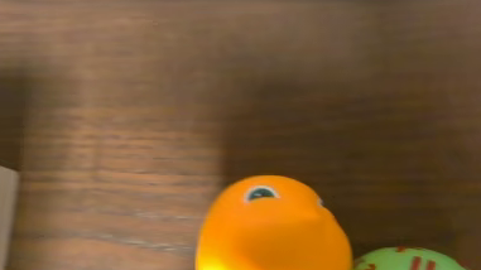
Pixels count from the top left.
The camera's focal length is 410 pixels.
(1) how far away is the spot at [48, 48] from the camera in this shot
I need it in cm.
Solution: Its depth is about 24.6 cm.
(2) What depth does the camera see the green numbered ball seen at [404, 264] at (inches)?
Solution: It's roughly 6.3 in from the lens.
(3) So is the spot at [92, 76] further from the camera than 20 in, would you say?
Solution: Nope.
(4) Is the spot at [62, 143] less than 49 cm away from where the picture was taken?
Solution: Yep.
